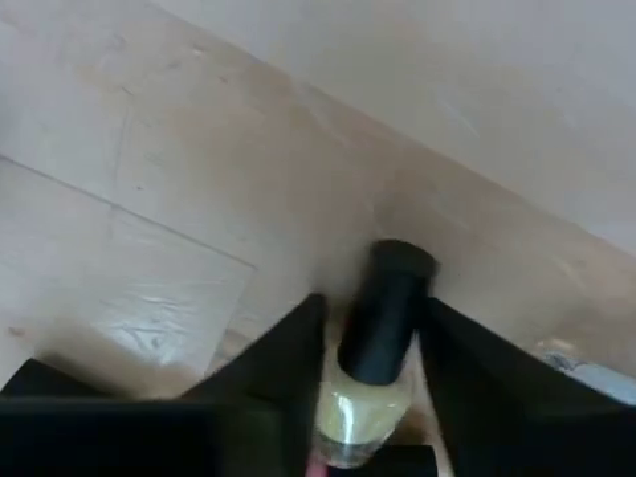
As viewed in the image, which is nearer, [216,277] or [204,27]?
[204,27]

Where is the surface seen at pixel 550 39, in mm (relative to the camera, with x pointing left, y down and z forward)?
(-44, -38, 79)

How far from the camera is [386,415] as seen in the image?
0.103 m

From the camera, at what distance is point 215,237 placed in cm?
10.0

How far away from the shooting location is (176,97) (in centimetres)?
8.7

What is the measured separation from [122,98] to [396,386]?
0.088 metres

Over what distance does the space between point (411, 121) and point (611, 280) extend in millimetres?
63

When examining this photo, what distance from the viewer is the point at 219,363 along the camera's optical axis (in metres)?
0.116

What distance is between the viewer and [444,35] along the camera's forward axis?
80 mm

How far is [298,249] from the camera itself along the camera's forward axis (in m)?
0.100

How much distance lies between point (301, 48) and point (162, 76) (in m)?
0.028

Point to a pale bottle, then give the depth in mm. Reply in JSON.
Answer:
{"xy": [369, 358], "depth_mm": 99}

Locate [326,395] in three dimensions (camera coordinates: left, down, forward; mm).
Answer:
(-2, 38, 103)

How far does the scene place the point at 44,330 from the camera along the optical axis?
0.374 ft

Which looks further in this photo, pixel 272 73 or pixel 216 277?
pixel 216 277

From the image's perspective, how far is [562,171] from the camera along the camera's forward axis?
9.0cm

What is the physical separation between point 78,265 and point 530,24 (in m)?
0.111
